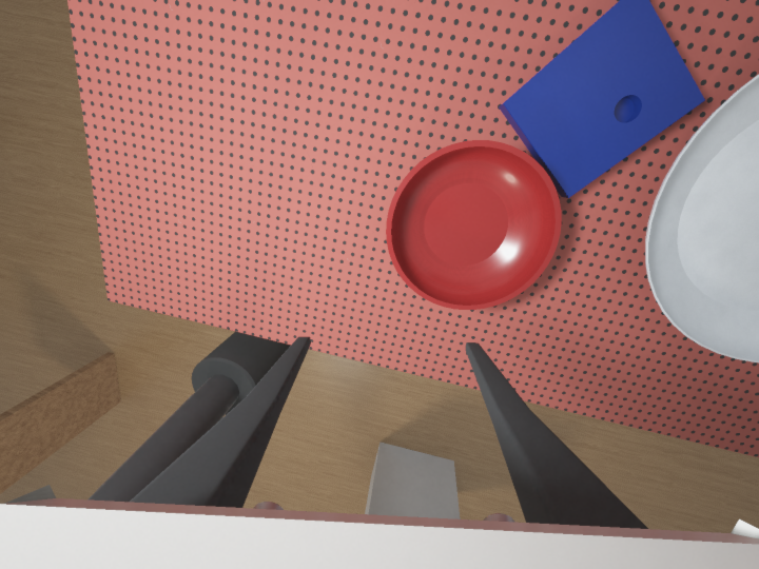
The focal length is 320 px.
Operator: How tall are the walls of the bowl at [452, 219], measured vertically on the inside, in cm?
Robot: 3.5
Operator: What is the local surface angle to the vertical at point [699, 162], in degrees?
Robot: 66
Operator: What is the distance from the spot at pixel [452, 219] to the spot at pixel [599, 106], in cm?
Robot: 14.3
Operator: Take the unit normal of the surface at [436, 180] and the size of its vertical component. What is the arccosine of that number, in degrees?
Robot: 30
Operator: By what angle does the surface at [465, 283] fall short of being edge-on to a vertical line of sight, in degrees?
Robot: 55
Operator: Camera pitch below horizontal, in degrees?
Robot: 69
